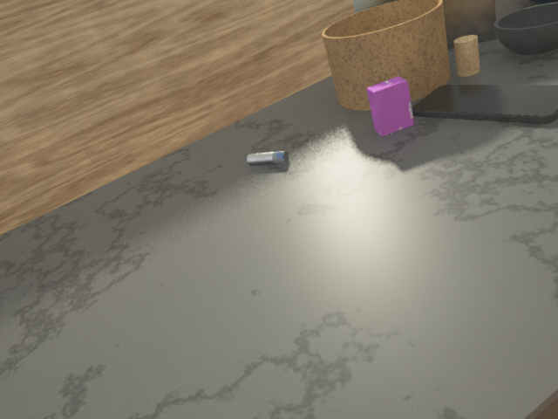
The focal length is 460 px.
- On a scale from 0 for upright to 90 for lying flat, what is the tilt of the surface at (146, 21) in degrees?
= 0
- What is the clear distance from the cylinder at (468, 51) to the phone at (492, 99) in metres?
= 0.043
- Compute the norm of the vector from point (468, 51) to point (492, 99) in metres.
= 0.114
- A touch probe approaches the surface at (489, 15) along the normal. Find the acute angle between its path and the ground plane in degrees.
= 0
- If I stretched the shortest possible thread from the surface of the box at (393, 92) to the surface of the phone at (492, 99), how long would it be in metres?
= 0.010
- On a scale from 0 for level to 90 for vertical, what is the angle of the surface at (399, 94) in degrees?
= 90
